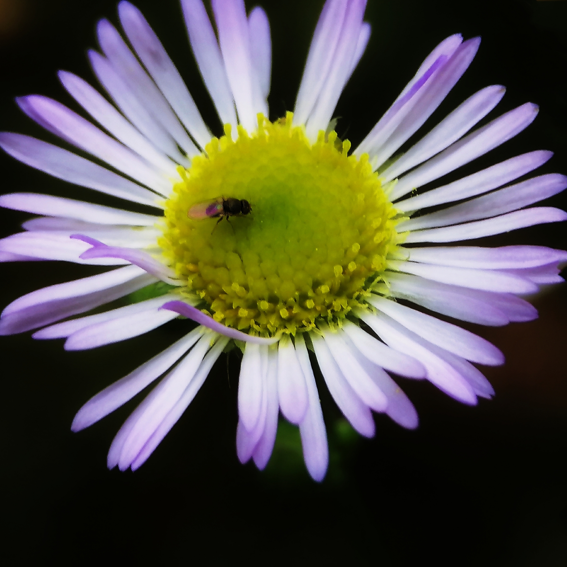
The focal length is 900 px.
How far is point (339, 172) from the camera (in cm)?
4.8
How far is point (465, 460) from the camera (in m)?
0.051
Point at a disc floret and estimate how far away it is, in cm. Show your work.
Pixel: (282, 228)
Edge pixels: (160, 242), (395, 212)
Span in pixels = sqrt((395 - 160)^2 + (242 - 212)^2) = 237 px
True span ≈ 1.2 cm
Distance = focal length * true span / span in pixels = 900 * 1.2 / 237 = 4.6 cm
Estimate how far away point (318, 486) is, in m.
0.052
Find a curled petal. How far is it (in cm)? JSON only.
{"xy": [213, 324], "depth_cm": 3.8}
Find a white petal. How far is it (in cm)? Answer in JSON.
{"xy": [492, 203], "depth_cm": 4.6}
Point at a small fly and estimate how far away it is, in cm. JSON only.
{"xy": [219, 209], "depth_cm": 4.5}
